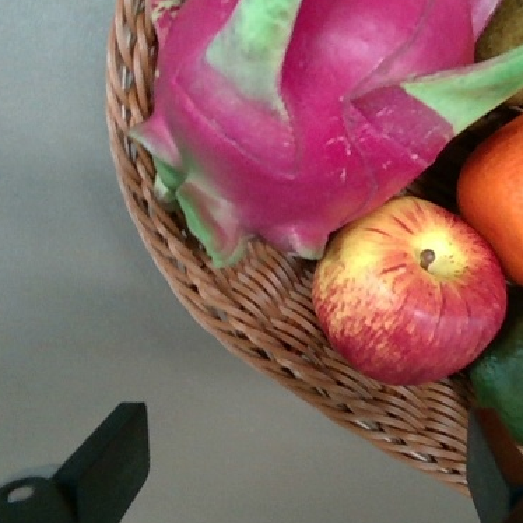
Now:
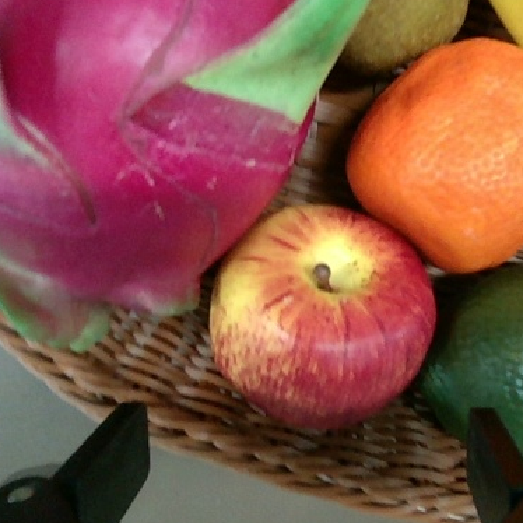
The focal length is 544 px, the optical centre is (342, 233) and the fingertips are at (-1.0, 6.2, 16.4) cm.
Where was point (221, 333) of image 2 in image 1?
[336, 283]
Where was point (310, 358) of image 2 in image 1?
[410, 320]
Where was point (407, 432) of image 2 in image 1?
[440, 405]
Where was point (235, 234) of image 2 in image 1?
[372, 207]
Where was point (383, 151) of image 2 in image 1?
[504, 173]
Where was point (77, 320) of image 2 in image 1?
[235, 242]
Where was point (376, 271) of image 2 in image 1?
[468, 267]
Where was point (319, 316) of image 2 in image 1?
[424, 290]
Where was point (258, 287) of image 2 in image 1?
[379, 254]
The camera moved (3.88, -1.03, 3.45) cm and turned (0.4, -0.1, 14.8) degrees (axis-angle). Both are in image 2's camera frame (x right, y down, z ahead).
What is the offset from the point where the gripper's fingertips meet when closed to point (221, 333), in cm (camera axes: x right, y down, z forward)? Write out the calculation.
Same point in image 1: (336, 283)
Lens distortion: small
Without the rotation = (336, 283) rotated by (-0.4, 0.1, -14.8) degrees = (350, 287)
Parallax in x = 350 - 221 = 129 px
Pixels from centre = 350 - 342 = 8 px
Depth = (focal length * move right - pixels from centre * move ahead) / parallax = (544 * 3.88 - 8 * 3.45) / 129 = (2110.72 - 27.6) / 129 = 2083.12 / 129 = 16.1 cm
Right of the camera = (x - centre x) * depth / focal length = (221 - 342) * 16.1 / 544 = -3.6 cm
Down from the camera = (y - centre y) * depth / focal length = (333 - 233) * 16.1 / 544 = 3.0 cm
From the fingertips = (right, down, depth) - fingertips = (-3.6, 3.0, 16.1) - (-1.0, 6.2, 16.4) = (-2.6, -3.2, -0.3) cm
Between the fingers? no
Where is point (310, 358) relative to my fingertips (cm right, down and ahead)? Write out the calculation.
Same point in image 1: (410, 320)
Lens distortion: small
Without the rotation = (410, 320) rotated by (-0.4, 0.1, -14.8) degrees = (432, 303)
Parallax in x = 432 - 310 = 122 px
Pixels from centre = 432 - 342 = 90 px
Depth = (focal length * move right - pixels from centre * move ahead) / parallax = (544 * 3.88 - 90 * 3.45) / 122 = (2110.72 - 310.5) / 122 = 1800.22 / 122 = 14.8 cm
Right of the camera = (x - centre x) * depth / focal length = (310 - 342) * 14.8 / 544 = -0.9 cm
Down from the camera = (y - centre y) * depth / focal length = (358 - 233) * 14.8 / 544 = 3.4 cm
From the fingertips = (right, down, depth) - fingertips = (-0.9, 3.4, 14.8) - (-1.0, 6.2, 16.4) = (0.1, -2.8, -1.6) cm
Between the fingers? no
